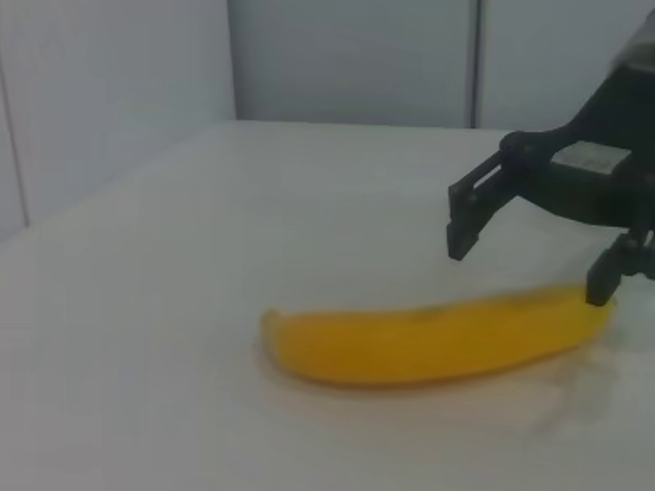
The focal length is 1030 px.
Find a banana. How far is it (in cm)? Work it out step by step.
Position in the image: (430, 341)
Opposite edges: (269, 354), (605, 325)
Apparent size = √((605 - 269)² + (354 - 325)²) = 337 px
Physical size ≈ 17.4 cm
Depth = focal length × physical size / apparent size = 1030 × 17.4 / 337 = 53.2 cm
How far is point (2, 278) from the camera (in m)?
0.696
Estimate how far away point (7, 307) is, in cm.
65.2
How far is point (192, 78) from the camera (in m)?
0.992
